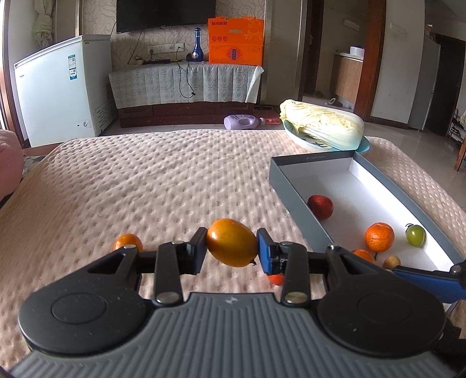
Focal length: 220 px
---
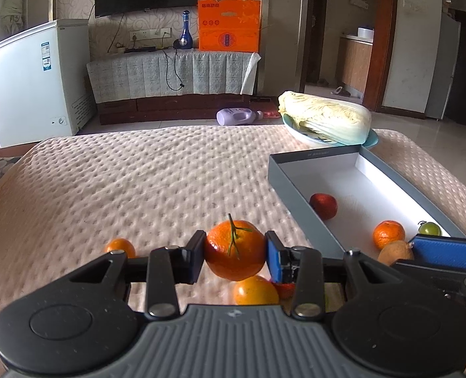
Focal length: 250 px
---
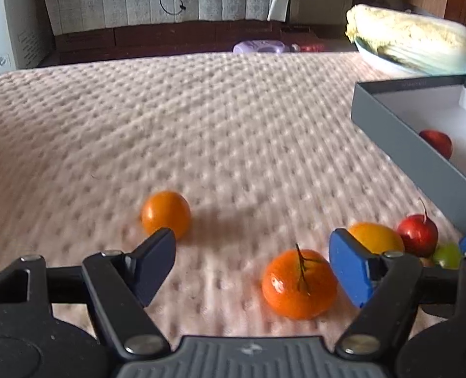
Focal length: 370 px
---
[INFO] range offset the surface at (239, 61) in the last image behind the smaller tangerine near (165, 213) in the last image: 26 cm
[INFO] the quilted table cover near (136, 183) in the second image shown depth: 34 cm
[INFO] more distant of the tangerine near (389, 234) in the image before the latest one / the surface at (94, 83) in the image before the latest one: the surface at (94, 83) in the image before the latest one
